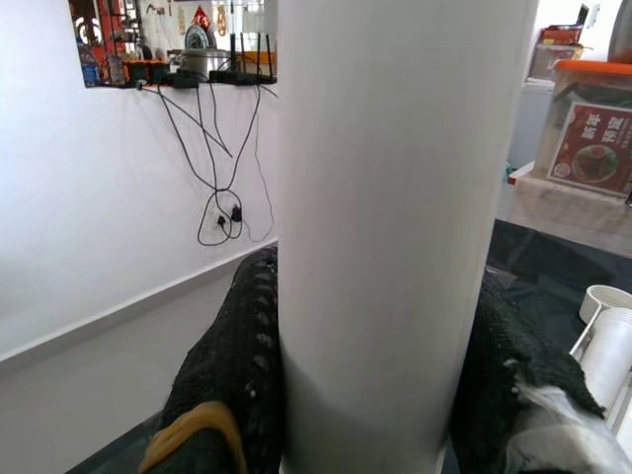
nearest to cam (pixel <397, 152>|pixel <105, 71>) - pixel <397, 152>
